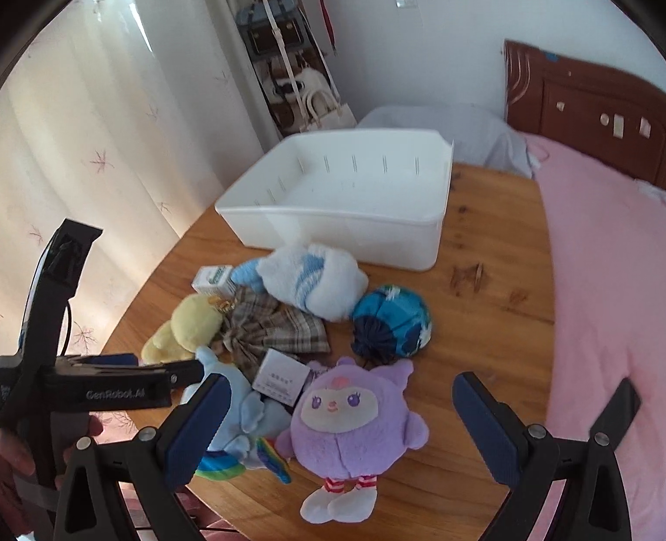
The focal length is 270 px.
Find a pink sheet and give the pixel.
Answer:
[612,295]

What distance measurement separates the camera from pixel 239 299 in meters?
0.34

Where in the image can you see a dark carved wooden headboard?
(599, 108)

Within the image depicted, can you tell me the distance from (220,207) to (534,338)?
0.44 metres

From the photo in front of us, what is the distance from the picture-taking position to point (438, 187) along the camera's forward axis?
0.41 meters

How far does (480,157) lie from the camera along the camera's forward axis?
1.994 ft

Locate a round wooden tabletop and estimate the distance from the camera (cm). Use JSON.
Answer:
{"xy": [490, 304], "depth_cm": 25.5}

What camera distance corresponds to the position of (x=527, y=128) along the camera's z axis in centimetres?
68.2

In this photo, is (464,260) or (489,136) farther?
(489,136)

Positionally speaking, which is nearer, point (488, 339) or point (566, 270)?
point (488, 339)

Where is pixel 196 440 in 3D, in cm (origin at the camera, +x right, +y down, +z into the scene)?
(-4.8, 5.7, 7.0)

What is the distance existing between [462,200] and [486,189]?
0.210 feet

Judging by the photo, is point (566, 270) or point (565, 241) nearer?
point (566, 270)

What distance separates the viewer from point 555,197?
492mm

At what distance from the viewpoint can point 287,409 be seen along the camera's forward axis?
0.707 ft

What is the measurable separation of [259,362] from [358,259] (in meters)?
0.17

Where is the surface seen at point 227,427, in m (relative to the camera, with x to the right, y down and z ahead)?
(-0.089, 0.127, 0.182)

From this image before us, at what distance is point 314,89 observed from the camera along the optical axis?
73.6 cm

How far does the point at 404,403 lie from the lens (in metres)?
0.18

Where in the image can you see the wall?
[447, 43]

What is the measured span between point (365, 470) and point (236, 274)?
23.3 centimetres

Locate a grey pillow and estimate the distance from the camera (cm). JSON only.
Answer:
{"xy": [447, 126], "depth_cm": 66.4}
